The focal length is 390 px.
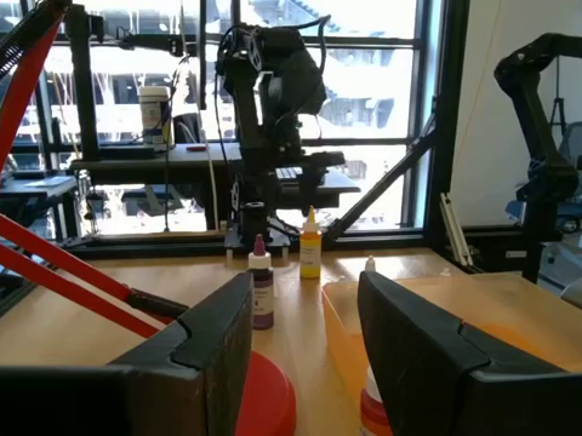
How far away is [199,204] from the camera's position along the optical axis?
1.149 m

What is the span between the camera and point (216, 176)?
1.093 m

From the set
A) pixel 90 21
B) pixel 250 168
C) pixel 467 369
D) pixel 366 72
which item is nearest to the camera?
pixel 467 369

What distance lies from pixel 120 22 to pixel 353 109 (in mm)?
1530

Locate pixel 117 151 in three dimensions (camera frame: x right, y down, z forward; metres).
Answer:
(-0.531, -0.201, 1.170)

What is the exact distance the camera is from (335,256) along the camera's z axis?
767 mm

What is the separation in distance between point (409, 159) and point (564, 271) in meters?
2.563

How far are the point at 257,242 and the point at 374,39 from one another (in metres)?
2.245

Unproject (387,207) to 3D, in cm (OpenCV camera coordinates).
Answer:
(21.8, -2.3, 90.3)

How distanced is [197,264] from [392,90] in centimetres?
214.0

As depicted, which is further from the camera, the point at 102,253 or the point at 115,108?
the point at 115,108

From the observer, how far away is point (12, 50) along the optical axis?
7.75 inches

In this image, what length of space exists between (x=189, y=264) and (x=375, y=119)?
207.4 cm

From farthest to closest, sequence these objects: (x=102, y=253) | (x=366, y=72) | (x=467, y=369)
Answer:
(x=366, y=72)
(x=102, y=253)
(x=467, y=369)

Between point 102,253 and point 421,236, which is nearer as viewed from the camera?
point 102,253

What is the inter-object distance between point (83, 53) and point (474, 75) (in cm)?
235.5

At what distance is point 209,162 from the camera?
1100 mm

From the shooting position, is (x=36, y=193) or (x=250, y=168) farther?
(x=36, y=193)

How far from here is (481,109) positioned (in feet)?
8.978

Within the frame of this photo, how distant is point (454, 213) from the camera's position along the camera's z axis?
780mm

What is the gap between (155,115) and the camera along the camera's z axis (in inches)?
54.09

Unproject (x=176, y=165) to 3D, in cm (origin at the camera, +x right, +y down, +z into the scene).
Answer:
(-32.9, -15.1, 111.1)

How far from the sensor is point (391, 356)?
0.087 m
